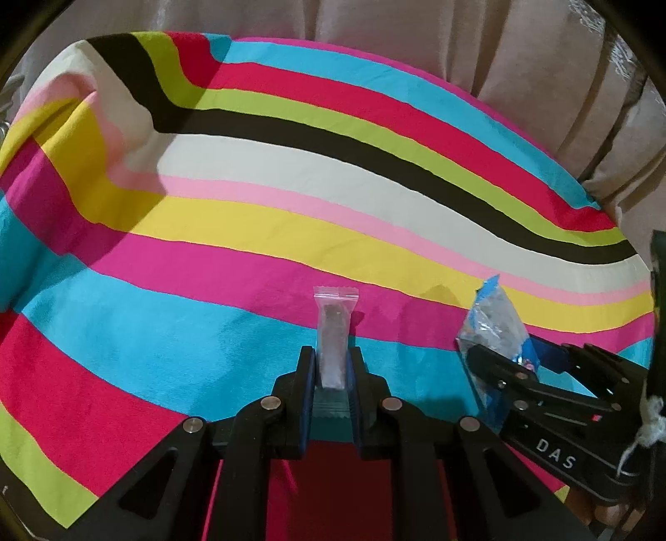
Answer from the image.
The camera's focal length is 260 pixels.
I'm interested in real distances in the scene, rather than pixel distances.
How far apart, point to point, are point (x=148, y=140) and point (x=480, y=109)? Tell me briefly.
Roughly 46.5 cm in a straight line.
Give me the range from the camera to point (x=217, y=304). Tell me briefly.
14.2 cm from the camera.
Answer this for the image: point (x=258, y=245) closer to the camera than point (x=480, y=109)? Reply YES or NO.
YES
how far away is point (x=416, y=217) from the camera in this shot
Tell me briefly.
Somewhere near 23.8 cm.
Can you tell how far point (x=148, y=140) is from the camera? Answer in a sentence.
It's roughly 19.4 cm from the lens.
